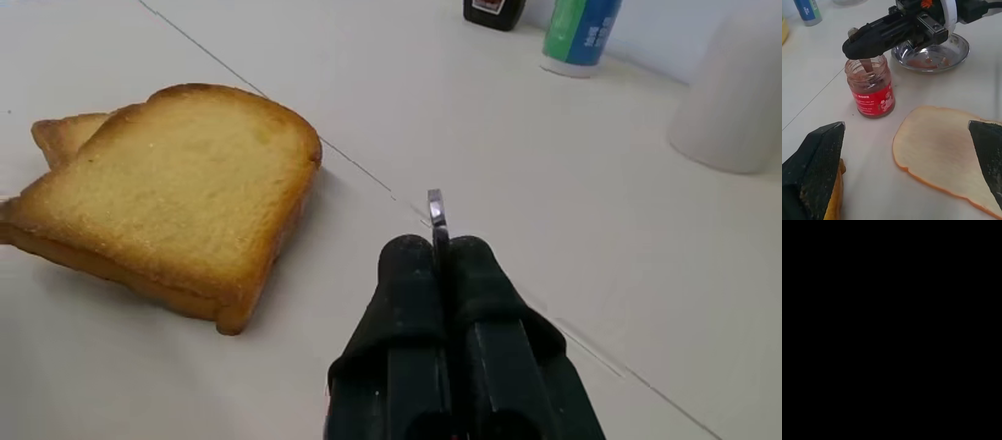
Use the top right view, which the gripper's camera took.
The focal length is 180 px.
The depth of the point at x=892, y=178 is 20 cm.
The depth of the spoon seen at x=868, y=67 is 21 cm.
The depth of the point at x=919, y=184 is 19 cm.
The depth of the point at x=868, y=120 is 26 cm.
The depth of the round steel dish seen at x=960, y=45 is 33 cm.
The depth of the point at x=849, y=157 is 22 cm.
